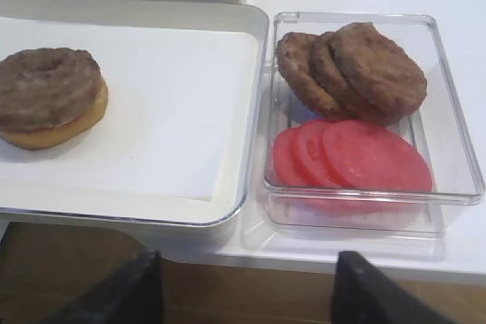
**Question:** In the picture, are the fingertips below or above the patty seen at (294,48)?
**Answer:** Below.

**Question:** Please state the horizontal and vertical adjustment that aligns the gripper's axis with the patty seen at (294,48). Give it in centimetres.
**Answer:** 3.6 to the right and 4.7 up

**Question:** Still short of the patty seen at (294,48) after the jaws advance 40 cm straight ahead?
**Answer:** No.

